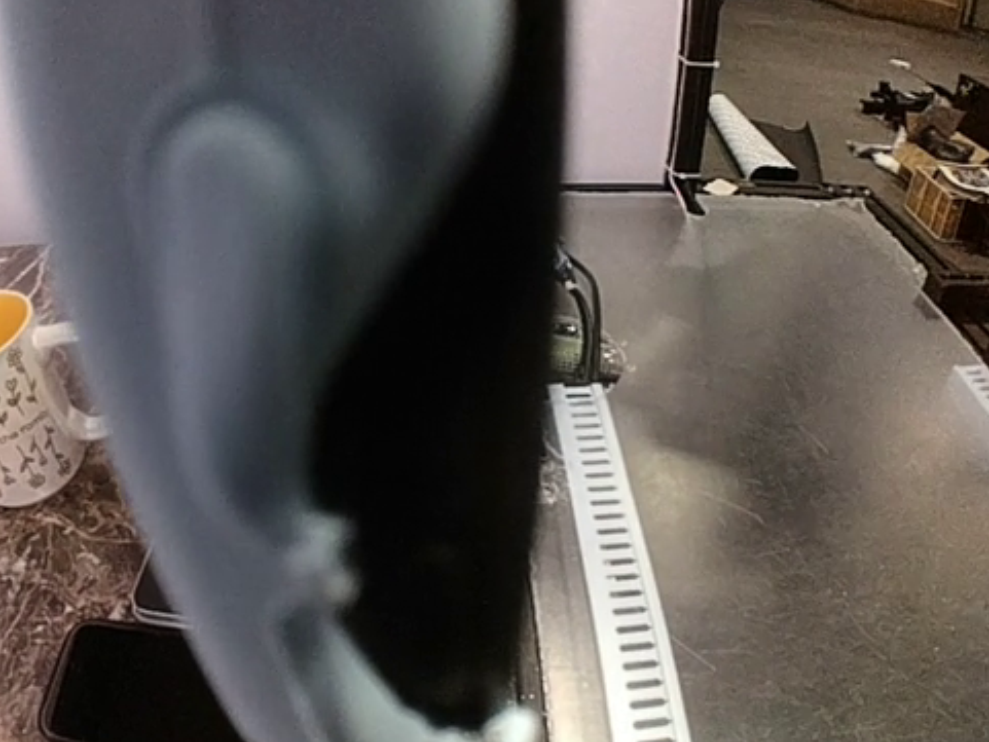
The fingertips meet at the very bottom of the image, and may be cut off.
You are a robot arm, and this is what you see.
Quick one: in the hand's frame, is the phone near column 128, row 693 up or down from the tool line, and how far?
19.4 centimetres down

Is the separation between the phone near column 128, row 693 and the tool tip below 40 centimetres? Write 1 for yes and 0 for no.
1

